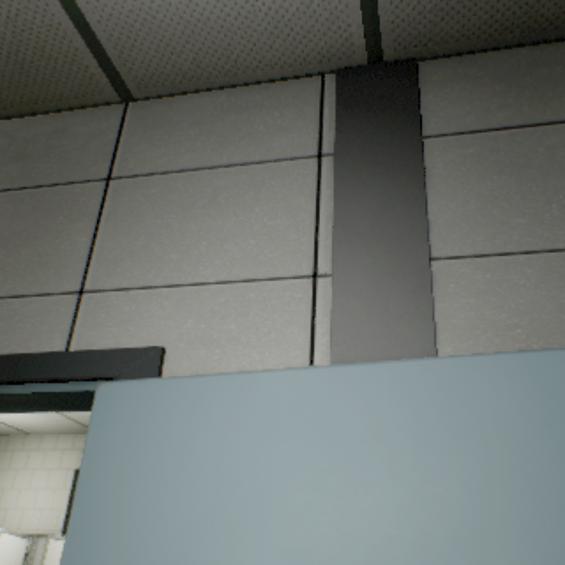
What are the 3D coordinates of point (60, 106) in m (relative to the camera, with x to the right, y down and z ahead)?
(-0.90, -0.71, 2.44)

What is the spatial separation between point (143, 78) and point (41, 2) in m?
0.40

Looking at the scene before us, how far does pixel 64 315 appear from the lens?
1942mm

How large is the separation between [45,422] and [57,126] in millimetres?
5442

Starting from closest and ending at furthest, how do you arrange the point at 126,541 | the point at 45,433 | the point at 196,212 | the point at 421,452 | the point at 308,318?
the point at 421,452 → the point at 126,541 → the point at 308,318 → the point at 196,212 → the point at 45,433

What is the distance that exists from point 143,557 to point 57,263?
1116 mm

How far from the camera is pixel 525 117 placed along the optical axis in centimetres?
188

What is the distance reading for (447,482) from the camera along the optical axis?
1209 millimetres

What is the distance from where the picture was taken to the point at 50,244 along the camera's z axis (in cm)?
212

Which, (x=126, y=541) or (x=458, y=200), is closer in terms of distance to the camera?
(x=126, y=541)

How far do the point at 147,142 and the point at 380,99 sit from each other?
0.90 meters

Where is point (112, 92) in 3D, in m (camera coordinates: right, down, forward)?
(-0.67, -0.74, 2.35)

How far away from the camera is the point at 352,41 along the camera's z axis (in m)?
2.06

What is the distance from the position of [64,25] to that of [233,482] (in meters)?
1.70

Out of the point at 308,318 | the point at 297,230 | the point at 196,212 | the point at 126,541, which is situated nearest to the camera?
the point at 126,541

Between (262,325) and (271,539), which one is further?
(262,325)

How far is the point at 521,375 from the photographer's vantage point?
1.27 metres

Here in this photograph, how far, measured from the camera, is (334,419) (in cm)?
137

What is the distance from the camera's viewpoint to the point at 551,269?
1.59 m

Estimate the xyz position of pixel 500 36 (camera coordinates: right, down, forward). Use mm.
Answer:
(765, -851, 1998)

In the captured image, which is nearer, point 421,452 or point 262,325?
point 421,452

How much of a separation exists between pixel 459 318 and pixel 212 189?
99 centimetres

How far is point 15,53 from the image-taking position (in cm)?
223
